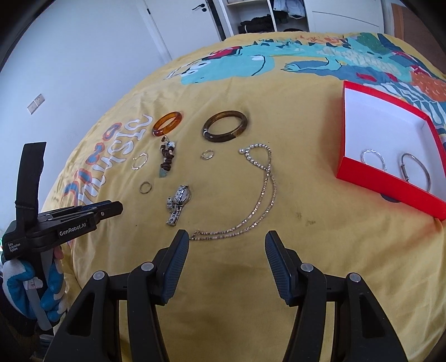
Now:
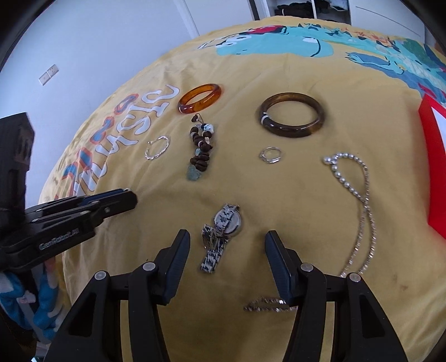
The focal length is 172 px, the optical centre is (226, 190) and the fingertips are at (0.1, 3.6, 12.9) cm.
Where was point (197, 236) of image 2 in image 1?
[165, 207]
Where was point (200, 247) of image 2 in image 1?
[166, 212]
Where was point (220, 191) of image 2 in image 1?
[178, 180]
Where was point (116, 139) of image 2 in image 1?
[109, 159]
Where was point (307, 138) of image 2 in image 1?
[233, 140]
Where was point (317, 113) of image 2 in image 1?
[241, 122]
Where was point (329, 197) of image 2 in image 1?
[242, 173]
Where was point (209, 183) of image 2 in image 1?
[172, 177]
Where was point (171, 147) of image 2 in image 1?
[149, 159]
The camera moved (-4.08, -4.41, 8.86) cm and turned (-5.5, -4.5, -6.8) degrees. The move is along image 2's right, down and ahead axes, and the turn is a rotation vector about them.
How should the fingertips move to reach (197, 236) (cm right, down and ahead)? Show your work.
Same point in image 1: (165, 207)
Lens distortion: small
Without the rotation = (165, 207) rotated by (5.5, 4.5, 6.8) degrees = (179, 184)
Shift in y = 184 − 236 = -52 px
Pixels from centre = 184 − 190 = -6 px
Depth = (focal length × move down − pixels from centre × move ahead) / shift = (172 × (-4.41) − (-6) × 8.86) / (-52) = (-758.52 − (-53.16)) / (-52) = -705.36 / (-52) = 13.6 cm
Right of the camera ≈ -2.4 cm
Down from the camera ≈ 3.8 cm
Offset = (right, down, depth) − fingertips = (-2.4, 3.8, 13.6) − (0.1, 3.6, 12.9) = (-2.5, 0.2, 0.7) cm
Between the fingers? maybe
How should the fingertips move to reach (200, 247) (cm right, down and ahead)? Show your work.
Same point in image 1: (166, 212)
Lens distortion: small
Without the rotation = (166, 212) rotated by (5.5, 4.5, 6.8) degrees = (180, 189)
Shift in y = 189 − 247 = -58 px
Pixels from centre = 189 − 190 = -1 px
Depth = (focal length × move down − pixels from centre × move ahead) / shift = (172 × (-4.41) − (-1) × 8.86) / (-58) = (-758.52 − (-8.86)) / (-58) = -749.66 / (-58) = 12.9 cm
Right of the camera ≈ -2.1 cm
Down from the camera ≈ 4.6 cm
Offset = (right, down, depth) − fingertips = (-2.1, 4.6, 12.9) − (0.1, 3.6, 12.9) = (-2.2, 1.0, 0.0) cm
Between the fingers? maybe
